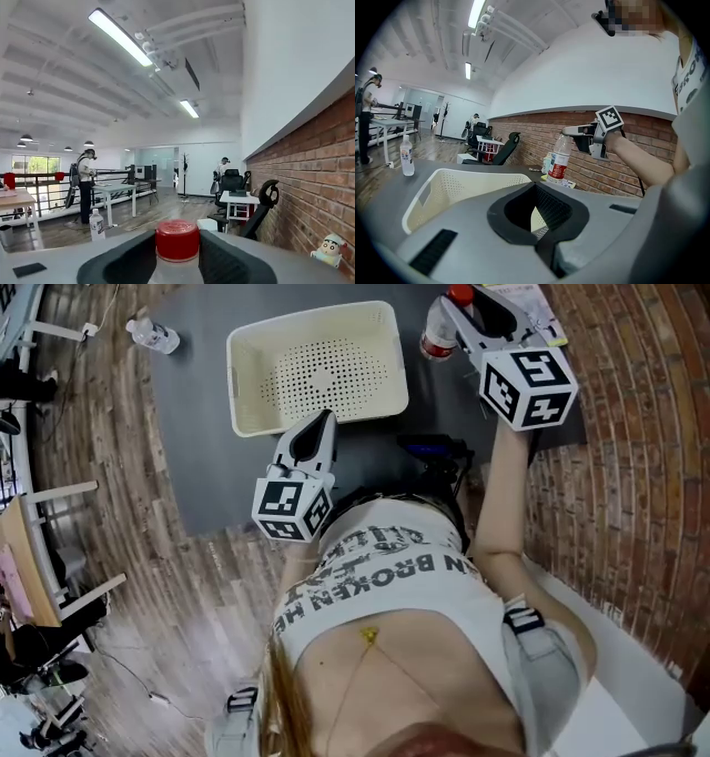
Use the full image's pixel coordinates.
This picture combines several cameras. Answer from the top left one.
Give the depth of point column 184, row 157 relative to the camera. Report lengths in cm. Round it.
525 cm
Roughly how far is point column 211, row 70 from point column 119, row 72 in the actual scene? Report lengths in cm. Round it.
218 cm
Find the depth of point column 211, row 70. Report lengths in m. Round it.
2.74 m
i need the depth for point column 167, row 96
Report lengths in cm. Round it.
447 cm
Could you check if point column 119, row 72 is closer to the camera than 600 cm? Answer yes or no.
yes
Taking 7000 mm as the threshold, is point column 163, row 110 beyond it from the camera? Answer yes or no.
no
